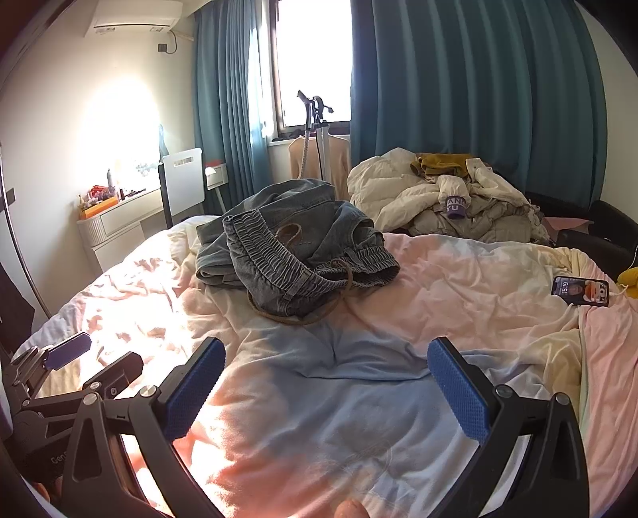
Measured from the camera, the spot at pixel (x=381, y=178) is 102.0 cm away.
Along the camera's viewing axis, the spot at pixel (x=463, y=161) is 88.8 cm out.
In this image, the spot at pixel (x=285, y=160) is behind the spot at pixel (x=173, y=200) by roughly 45.9 cm.
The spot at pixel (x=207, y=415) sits 20.1 cm from the camera.
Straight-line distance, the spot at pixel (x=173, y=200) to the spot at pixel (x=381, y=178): 107.2 cm.
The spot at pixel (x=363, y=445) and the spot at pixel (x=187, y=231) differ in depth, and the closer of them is the spot at pixel (x=363, y=445).
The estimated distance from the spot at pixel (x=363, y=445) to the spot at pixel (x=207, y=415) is 16.2 cm.
